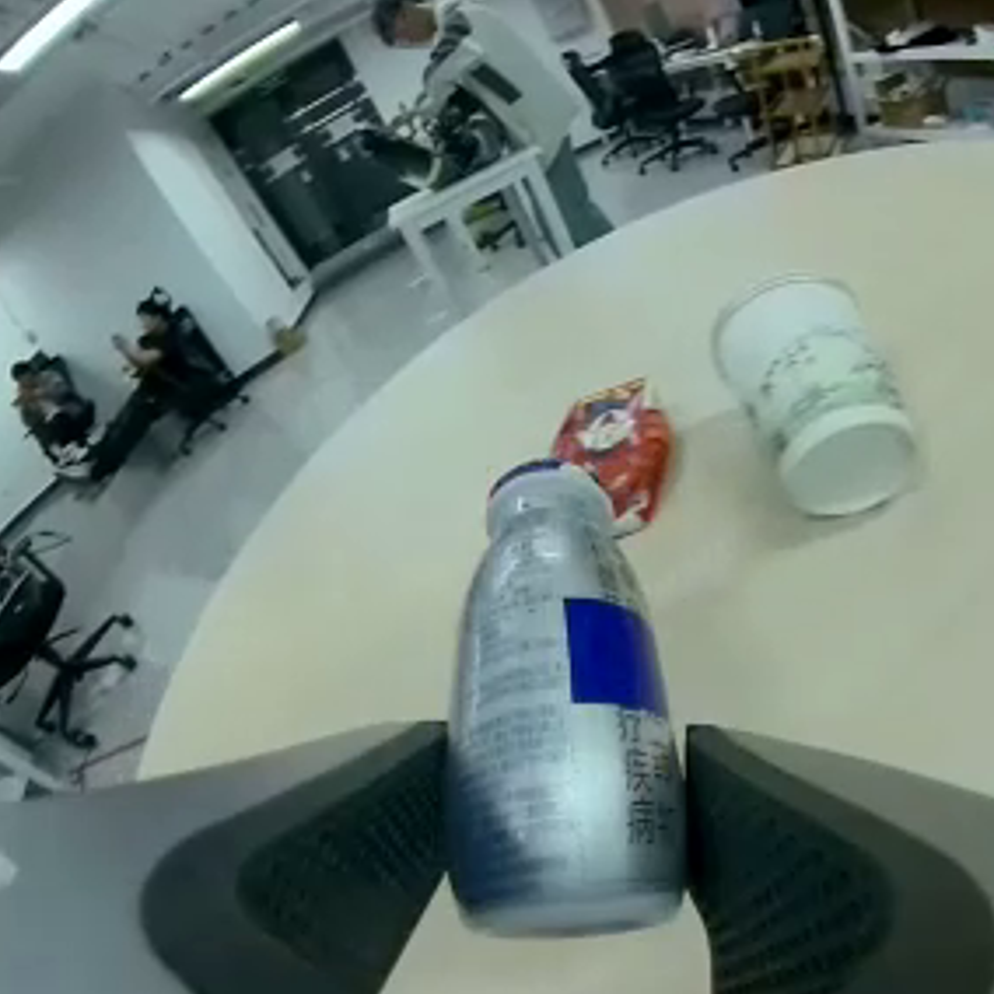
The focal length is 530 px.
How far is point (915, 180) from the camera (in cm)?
41.0
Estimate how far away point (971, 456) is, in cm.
19.9
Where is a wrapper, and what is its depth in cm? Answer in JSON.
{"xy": [610, 449], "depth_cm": 26.8}
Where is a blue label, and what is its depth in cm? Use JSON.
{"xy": [610, 656], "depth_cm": 9.1}
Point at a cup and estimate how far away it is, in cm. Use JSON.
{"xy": [813, 393], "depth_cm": 18.7}
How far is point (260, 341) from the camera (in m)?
4.314
